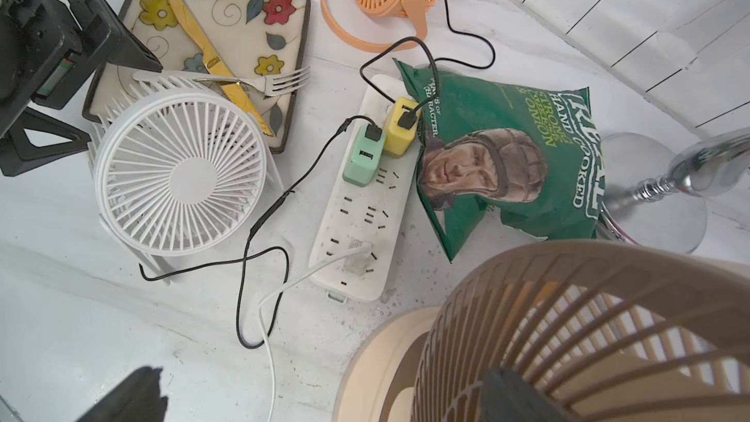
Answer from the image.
Q: To help someone find the yellow adapter at column 400, row 128, should I tell them to look left of the white fan in the image?
A: No
Q: In the camera's view, would moving the gripper a little to the left bring it sideways nearer to the white fan?
A: Yes
Q: If a horizontal line sweeps up the photo from its bottom edge, which would it touch first, the white plug or the yellow adapter at column 400, row 128?
A: The white plug
